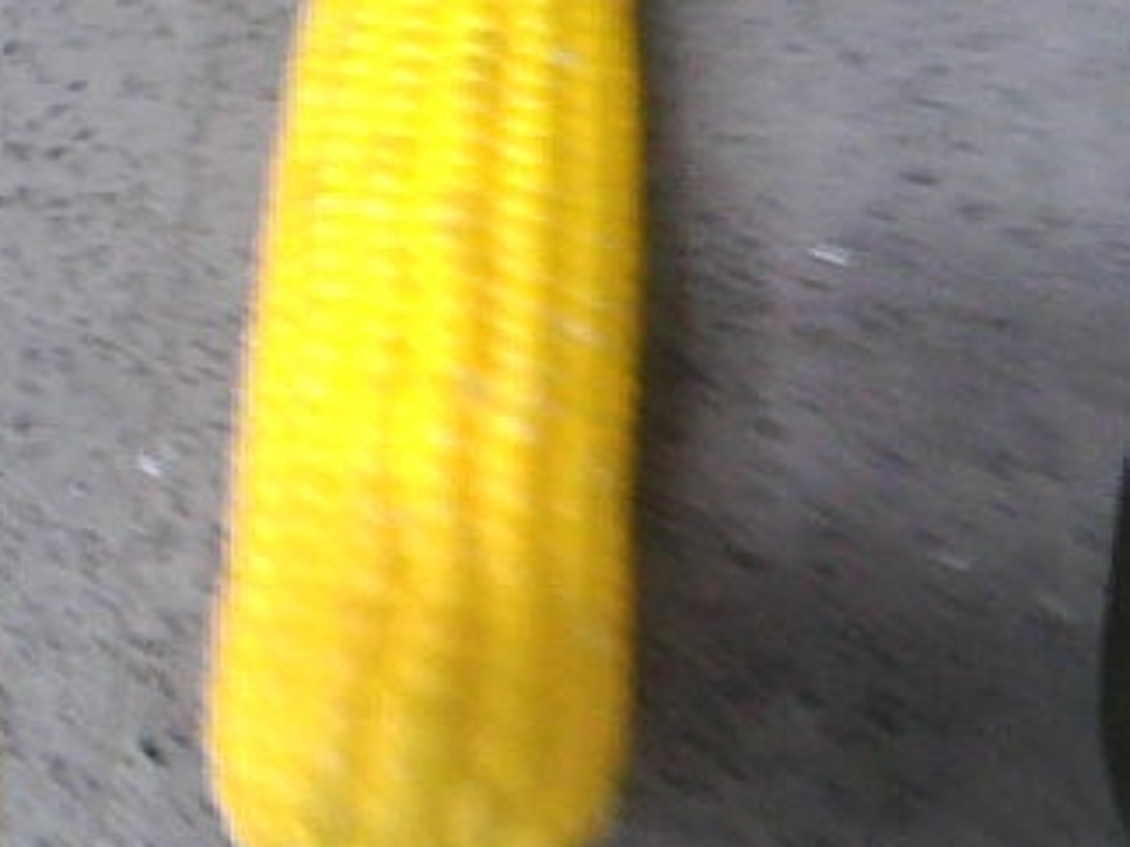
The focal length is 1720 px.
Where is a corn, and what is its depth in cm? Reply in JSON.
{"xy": [421, 614], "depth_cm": 18.6}
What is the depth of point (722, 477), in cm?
23.7
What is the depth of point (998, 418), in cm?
23.6
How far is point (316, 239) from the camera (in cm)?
20.6
